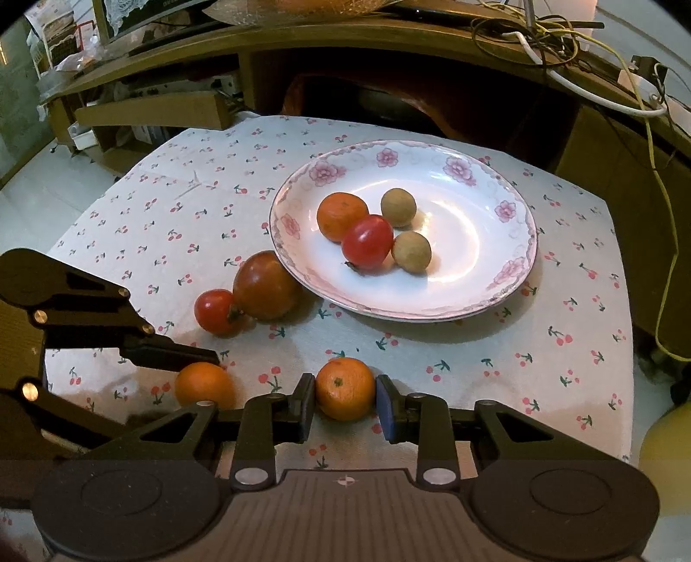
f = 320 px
- Any idea how far the tomato at [366, 247] is from the white flowered plate at [476, 221]? Tell me briefly.
- ~99 mm
- Compared to 70 mm, is the tomato at [366, 247] wider?
- No
- What's the range from the camera to the white flowered plate? Tell me briefly.
- About 227 mm from the camera.
- Checking: how far is the tomato at [366, 247] from my camera right now? Tell me briefly.
- Roughly 192 mm from the viewpoint.
